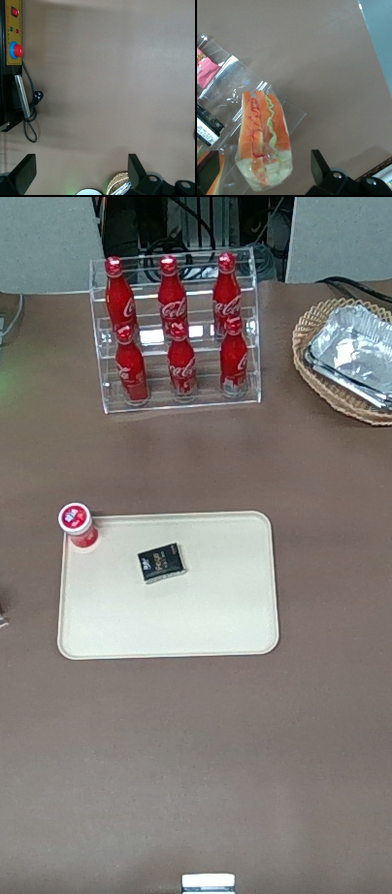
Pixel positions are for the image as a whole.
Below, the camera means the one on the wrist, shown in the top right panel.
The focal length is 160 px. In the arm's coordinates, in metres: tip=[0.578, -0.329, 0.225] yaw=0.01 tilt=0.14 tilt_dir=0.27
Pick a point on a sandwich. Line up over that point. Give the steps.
Sandwich: at (263, 140)
Going straight down, the gripper lands at: (266, 151)
Error right in the picture ≈ -0.003 m
Error up in the picture ≈ 0.014 m
Picture right, in the arm's axes = (cos(yaw), sin(yaw)) = (cos(0.01), sin(0.01)) = (1.000, 0.010)
Picture up, in the arm's axes = (-sin(yaw), cos(yaw)) = (-0.010, 1.000)
Move = error right · picture right + error up · picture up = -0.003 · (1.000, 0.010) + 0.014 · (-0.010, 1.000) = (-0.003, 0.014) m
Target = tip + move = (0.578, -0.329) + (-0.003, 0.014) = (0.575, -0.315) m
Length of the move = √((-0.003)² + 0.014²) = 0.014 m
Lined up before moving (within 0.02 m)? 0.014 < 0.02, so yes
